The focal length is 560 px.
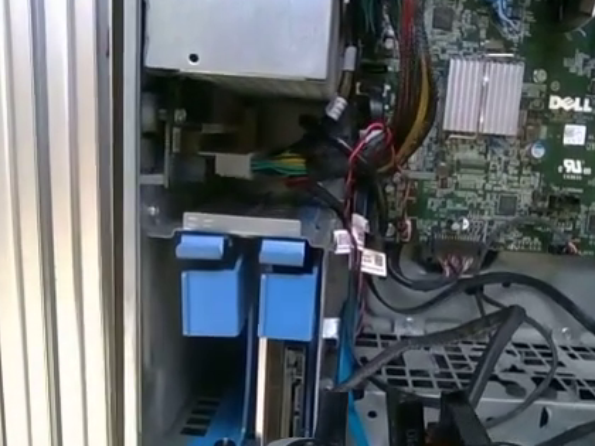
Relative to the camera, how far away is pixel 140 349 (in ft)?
0.694

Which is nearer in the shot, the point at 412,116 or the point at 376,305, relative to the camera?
the point at 412,116

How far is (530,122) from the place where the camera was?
1.065ft

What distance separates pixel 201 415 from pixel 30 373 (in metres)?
0.162

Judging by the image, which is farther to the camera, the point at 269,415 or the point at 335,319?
the point at 335,319

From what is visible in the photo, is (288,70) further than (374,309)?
No

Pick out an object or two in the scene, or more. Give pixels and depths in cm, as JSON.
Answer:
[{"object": "dark connector", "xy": [408, 439], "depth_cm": 15.4}]

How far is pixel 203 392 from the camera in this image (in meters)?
0.311

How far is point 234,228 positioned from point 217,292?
26 mm

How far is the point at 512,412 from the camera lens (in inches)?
10.73

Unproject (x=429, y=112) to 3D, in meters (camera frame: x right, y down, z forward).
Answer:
(0.064, -0.053, 0.268)

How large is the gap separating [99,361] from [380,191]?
9.18 inches

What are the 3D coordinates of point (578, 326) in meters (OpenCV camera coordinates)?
(0.184, 0.068, 0.350)

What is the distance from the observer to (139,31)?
0.632ft

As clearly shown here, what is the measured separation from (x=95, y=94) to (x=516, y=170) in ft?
0.859

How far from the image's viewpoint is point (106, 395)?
1.265 feet

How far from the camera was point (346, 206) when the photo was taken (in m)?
0.282

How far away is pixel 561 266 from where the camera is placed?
0.351 metres
